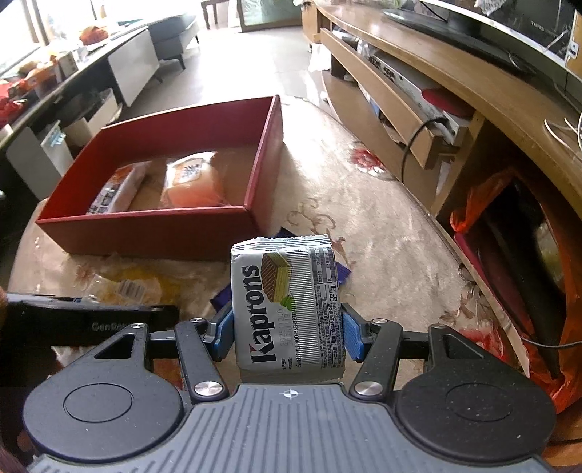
The distance from the camera to the spot at (72, 125) comes out to 23.8 in.
In this image, the depth of the spot at (172, 30) is roughly 42.0 in.
Seen from the camera, the spot at (470, 126) lies at a depth of 9.9 in.
The photo places the spot at (95, 157) at a depth of 11.6 in.
Looking through the camera, the spot at (366, 101) is about 25.9 in away.
The spot at (124, 184) appears at a camera distance of 10.6 in.
The 3D distance between the spot at (72, 125) and the spot at (172, 30) comes to 37.5 in.
